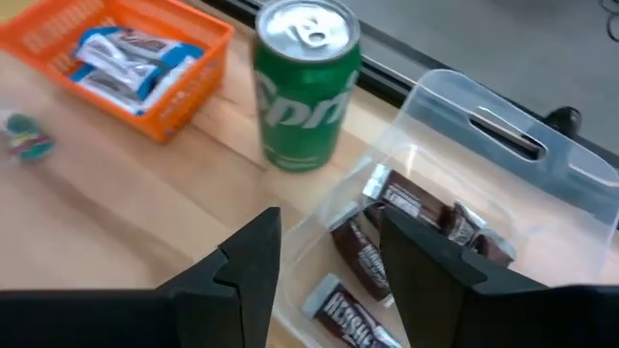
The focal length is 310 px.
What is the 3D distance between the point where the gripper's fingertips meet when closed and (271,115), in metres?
0.110

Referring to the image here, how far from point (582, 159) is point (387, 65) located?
174mm

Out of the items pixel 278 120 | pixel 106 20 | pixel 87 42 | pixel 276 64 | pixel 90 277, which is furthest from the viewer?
pixel 106 20

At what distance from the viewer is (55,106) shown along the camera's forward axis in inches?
10.96

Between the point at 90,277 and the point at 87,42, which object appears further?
the point at 87,42

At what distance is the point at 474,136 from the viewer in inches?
10.15

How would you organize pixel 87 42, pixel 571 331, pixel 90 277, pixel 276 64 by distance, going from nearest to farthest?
pixel 571 331 < pixel 276 64 < pixel 90 277 < pixel 87 42

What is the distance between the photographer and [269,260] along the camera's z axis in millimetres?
84

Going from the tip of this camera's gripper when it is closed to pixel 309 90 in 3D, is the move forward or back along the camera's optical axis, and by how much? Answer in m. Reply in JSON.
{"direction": "forward", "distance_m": 0.061}

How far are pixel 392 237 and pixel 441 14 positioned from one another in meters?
1.919

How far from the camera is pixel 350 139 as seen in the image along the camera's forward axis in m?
0.284

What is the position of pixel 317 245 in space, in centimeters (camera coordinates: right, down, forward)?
(0.7, 5.4, 23.7)

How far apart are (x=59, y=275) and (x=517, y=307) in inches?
10.63

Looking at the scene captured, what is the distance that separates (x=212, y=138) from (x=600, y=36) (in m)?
2.244

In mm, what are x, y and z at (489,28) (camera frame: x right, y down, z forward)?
(953, -759, 1642)

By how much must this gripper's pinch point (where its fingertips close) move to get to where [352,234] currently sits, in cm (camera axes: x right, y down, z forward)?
(2.0, 2.4, 10.9)

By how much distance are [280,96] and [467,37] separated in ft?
5.818

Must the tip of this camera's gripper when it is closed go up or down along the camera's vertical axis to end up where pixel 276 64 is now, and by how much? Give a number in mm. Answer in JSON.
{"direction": "up", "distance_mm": 75}

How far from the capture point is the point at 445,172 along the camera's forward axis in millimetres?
274

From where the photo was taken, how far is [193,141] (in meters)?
0.272

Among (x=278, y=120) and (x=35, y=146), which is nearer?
(x=278, y=120)

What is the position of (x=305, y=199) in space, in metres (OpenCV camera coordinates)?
(-0.003, 0.021, 0.255)

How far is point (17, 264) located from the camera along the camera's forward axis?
218 mm

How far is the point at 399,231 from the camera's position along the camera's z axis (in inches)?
3.47

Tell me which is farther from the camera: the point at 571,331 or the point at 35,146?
the point at 35,146

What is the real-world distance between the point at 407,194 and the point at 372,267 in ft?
0.224

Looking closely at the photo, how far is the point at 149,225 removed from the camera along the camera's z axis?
236 millimetres
